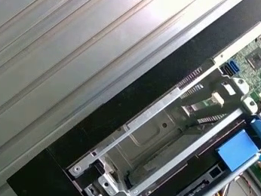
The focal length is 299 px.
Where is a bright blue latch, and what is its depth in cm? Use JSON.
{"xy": [234, 151], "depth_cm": 22.0}
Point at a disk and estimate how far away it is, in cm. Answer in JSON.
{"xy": [182, 183], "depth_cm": 22.3}
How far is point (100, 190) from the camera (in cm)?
21.9
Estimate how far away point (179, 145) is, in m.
0.293
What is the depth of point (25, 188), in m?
0.198
